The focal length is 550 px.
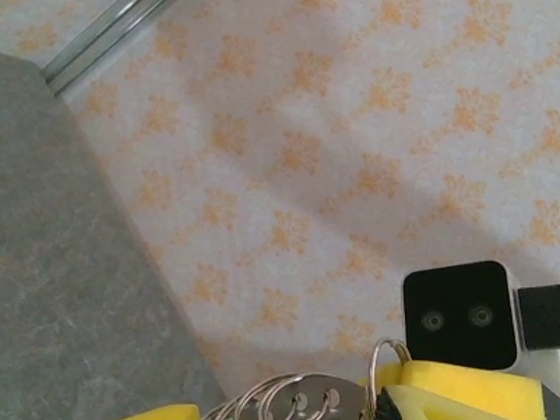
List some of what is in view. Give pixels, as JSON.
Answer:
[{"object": "keyring", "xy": [293, 413]}]

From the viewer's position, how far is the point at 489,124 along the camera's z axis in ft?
1.897

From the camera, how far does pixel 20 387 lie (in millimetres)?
417

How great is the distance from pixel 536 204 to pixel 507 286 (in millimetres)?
412

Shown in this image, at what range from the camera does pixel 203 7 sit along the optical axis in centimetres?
67.5

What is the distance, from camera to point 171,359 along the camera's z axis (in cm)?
59.0

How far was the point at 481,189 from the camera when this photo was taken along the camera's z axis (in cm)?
58.4

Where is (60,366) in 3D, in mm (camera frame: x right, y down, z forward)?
(-184, 132, 460)

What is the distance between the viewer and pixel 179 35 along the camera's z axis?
0.687 meters

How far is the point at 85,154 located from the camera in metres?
0.679

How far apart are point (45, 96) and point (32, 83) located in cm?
2.1

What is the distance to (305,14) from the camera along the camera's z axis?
636 mm

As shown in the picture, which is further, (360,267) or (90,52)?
(90,52)

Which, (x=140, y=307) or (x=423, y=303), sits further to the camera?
(x=140, y=307)

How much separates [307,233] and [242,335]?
153mm

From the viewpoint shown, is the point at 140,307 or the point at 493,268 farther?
the point at 140,307

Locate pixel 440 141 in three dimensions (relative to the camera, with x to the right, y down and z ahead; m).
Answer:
(0.174, -0.074, 0.595)

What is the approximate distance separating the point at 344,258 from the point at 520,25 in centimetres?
31.0
